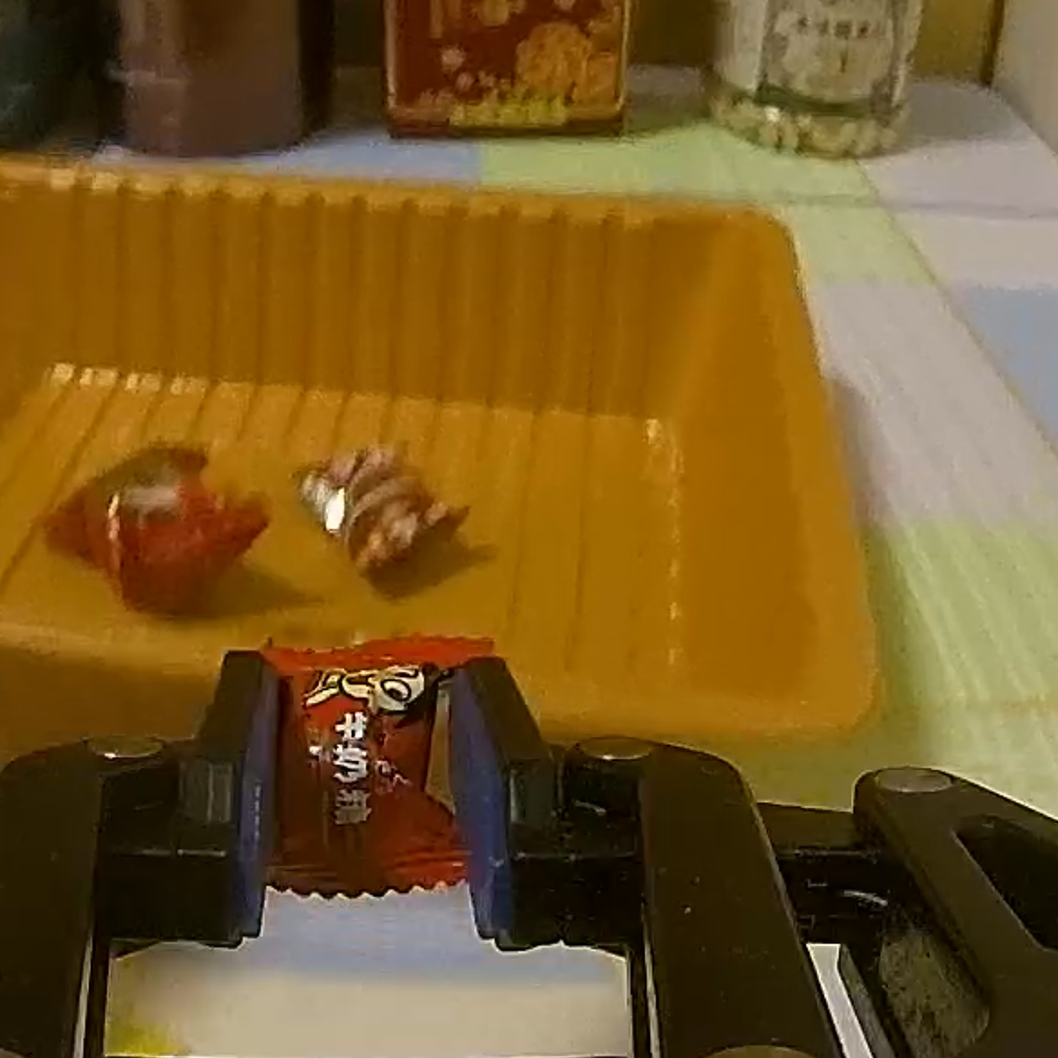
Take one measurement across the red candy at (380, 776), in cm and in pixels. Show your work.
Physical size ≈ 2.5 cm
Edge pixels: (378, 642), (382, 894)
Size in the image = sqrt((382 - 378)^2 + (894 - 642)^2) = 252 px
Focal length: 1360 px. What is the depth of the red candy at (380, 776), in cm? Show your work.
Distance = focal length * physical size / size in the image = 1360 * 2.5 / 252 = 13.5 cm
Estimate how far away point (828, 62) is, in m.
0.56
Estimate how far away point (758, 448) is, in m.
0.32
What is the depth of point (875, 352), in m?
0.45
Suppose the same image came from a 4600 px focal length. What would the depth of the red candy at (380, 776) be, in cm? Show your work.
Distance = focal length * physical size / size in the image = 4600 * 2.5 / 252 = 45.6 cm
